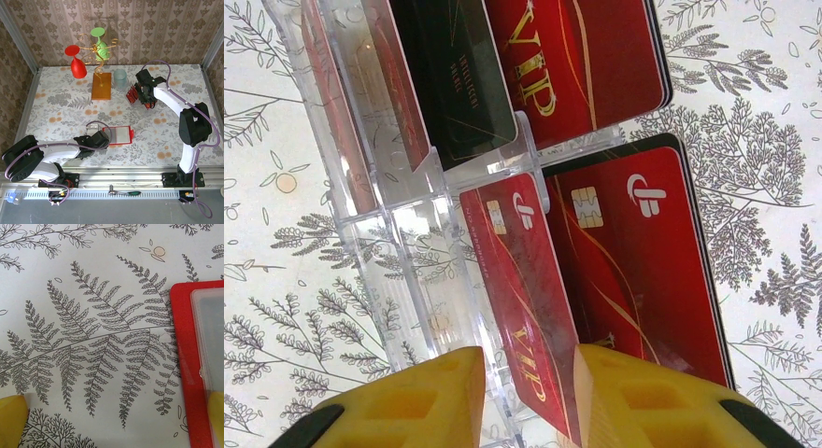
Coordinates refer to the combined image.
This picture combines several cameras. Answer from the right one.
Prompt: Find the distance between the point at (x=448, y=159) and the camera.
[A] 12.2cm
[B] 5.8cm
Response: A

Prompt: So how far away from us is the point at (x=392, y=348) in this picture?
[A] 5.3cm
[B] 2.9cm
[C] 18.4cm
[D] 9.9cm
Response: C

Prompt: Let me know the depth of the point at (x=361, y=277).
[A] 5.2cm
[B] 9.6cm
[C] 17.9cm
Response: C

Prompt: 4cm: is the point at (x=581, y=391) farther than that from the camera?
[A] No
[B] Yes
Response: B

